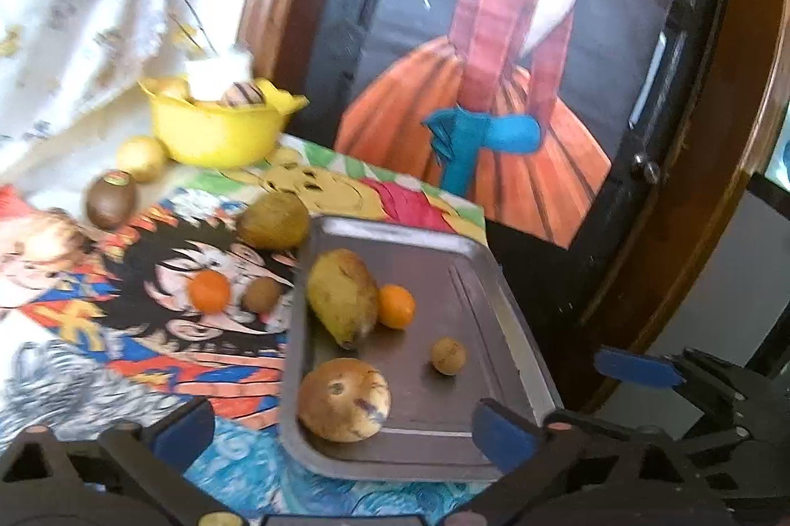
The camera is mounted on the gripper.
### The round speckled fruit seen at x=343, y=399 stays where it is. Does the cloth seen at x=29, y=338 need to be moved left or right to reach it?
Right

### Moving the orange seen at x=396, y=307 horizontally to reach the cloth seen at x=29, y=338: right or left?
Left

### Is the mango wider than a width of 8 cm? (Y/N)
N

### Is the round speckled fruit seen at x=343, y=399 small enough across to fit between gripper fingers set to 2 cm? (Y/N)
N

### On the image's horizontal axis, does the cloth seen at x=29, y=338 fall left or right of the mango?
Left

